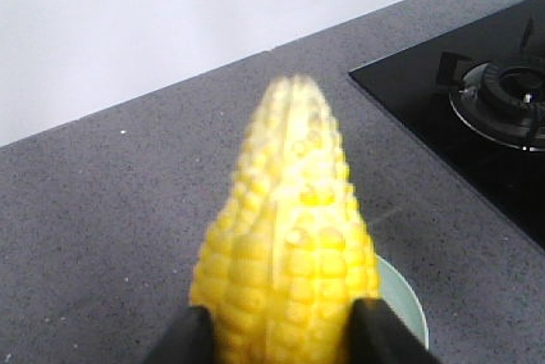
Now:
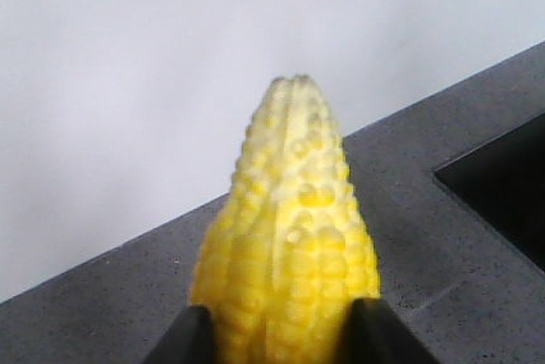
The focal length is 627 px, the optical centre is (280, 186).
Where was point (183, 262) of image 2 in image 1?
[129, 132]
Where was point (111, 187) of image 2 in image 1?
[68, 62]
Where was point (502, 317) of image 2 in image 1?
[385, 176]
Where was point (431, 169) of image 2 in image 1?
[347, 71]
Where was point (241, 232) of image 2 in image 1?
moved
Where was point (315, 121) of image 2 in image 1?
moved
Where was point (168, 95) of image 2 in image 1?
out of view
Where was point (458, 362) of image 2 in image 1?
hidden
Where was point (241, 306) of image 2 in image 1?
moved
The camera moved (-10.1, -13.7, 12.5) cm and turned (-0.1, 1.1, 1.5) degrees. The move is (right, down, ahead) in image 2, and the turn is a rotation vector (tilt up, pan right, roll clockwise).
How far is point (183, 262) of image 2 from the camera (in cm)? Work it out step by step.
In image 1: (129, 132)
Lens distortion: small
With the camera's turn undone = (129, 132) rotated by (0.1, -1.1, -1.5) degrees = (115, 135)
Parallax in y = 135 - 262 = -127 px
Pixels from centre = 135 - 186 = -51 px
Depth = (focal length * move down - pixels from centre * move ahead) / parallax = (627 * (-13.7) - (-51) * 12.5) / (-127) = (-8589.9 - (-637.5)) / (-127) = -7952.4 / (-127) = 62.6 cm
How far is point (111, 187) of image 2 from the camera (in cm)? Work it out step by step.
In image 1: (68, 62)
Lens distortion: small
With the camera's turn undone = (68, 62) rotated by (0.1, -1.1, -1.5) degrees = (51, 66)
Parallax in y = 66 - 187 = -121 px
Pixels from centre = 66 - 186 = -120 px
Depth = (focal length * move down - pixels from centre * move ahead) / parallax = (627 * (-13.7) - (-120) * 12.5) / (-121) = (-8589.9 - (-1500)) / (-121) = -7089.9 / (-121) = 58.6 cm
